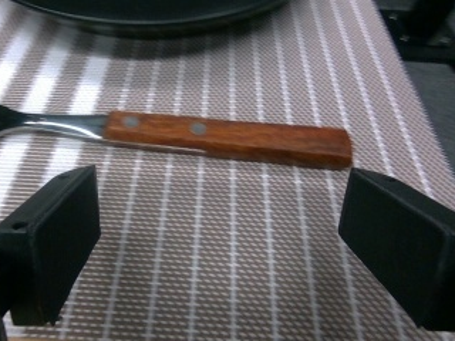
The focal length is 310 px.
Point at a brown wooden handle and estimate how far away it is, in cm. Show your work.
Position in the image: (316, 147)
Edge pixels: (106, 130), (349, 149)
Size in pixels = √((349 - 106)² + (149 - 130)²) = 244 px
Actual size ≈ 9.7 cm
Depth = focal length · actual size / size in pixels = 310 · 9.7 / 244 = 12.3 cm
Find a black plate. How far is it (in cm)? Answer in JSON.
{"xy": [125, 17], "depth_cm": 13.8}
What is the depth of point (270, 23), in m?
0.18
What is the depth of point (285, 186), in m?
0.12
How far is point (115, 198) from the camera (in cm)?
11.7
